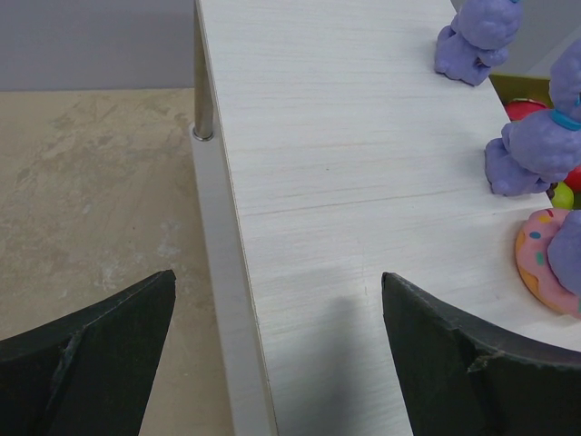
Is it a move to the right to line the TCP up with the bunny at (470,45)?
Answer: yes
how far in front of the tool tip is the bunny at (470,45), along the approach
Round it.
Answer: 0.15 meters
